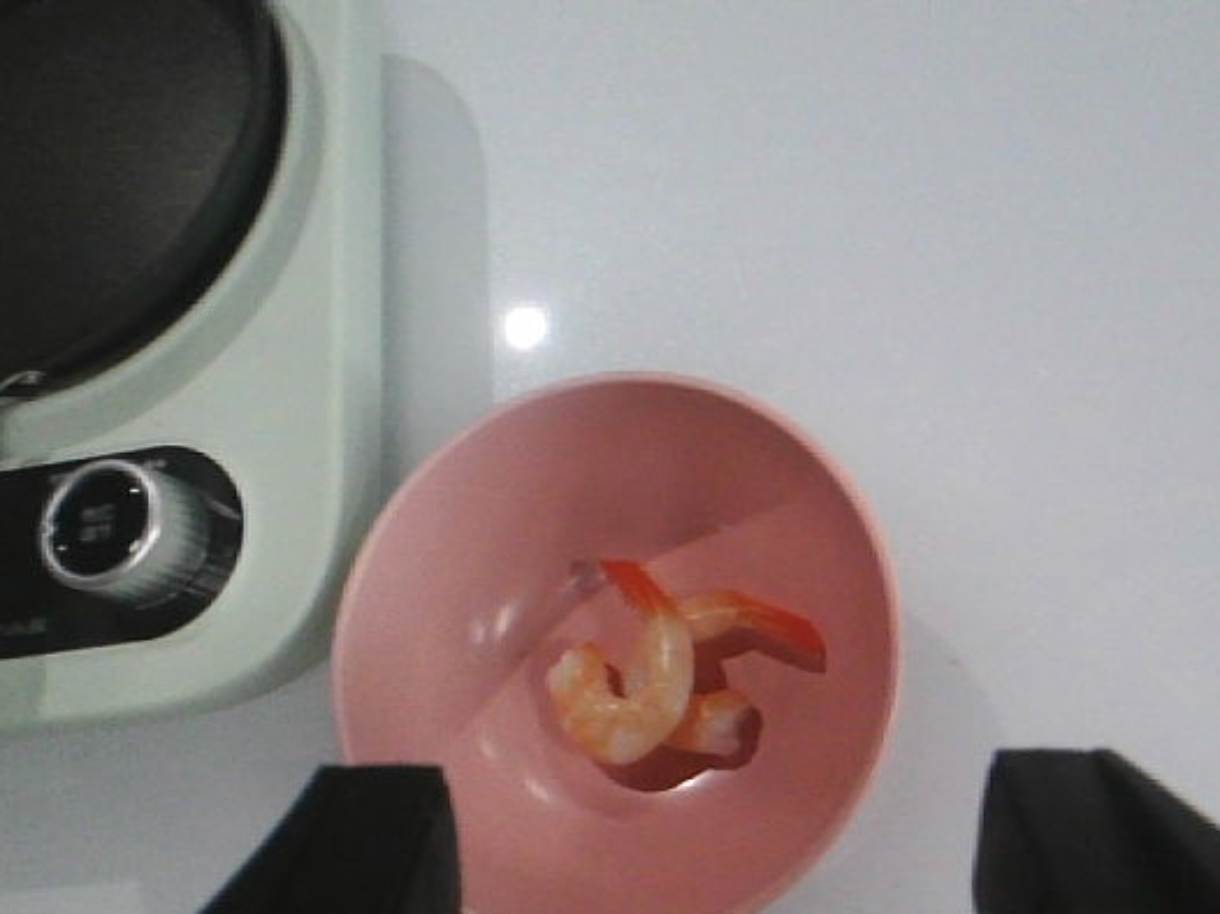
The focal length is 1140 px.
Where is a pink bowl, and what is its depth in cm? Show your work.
Position in the image: (673, 474)
Edge pixels: (460, 438), (793, 881)
Apparent size = √((793 - 460)² + (881 - 438)²) = 554 px
True size ≈ 13.0 cm
Distance from the camera = focal length · true size / apparent size = 1140 · 13.0 / 554 = 26.8 cm
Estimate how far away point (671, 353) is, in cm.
34.0
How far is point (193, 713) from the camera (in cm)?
28.9
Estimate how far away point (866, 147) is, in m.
0.348
